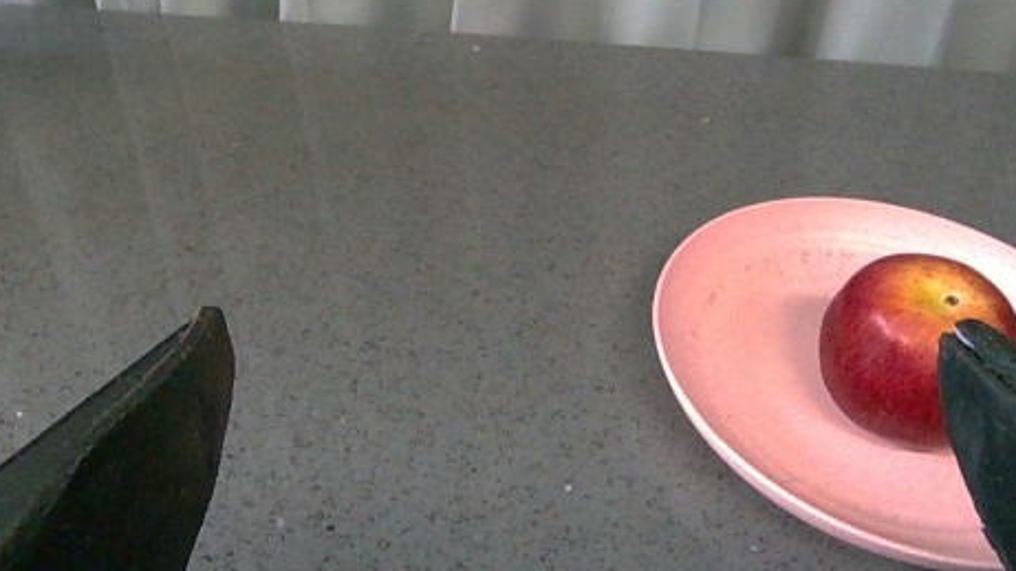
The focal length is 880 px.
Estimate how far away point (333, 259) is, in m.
0.49
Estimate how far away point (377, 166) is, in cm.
57.6
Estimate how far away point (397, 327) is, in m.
0.45
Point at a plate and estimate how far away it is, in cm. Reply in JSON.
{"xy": [746, 289], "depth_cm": 46.5}
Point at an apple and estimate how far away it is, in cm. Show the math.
Pixel: (887, 318)
Opposite edges: (852, 420), (967, 264)
Size in pixels = √((967 − 852)² + (420 − 264)²) = 194 px
Physical size ≈ 8.2 cm
Depth = focal length × physical size / size in pixels = 880 × 8.2 / 194 = 37.2 cm
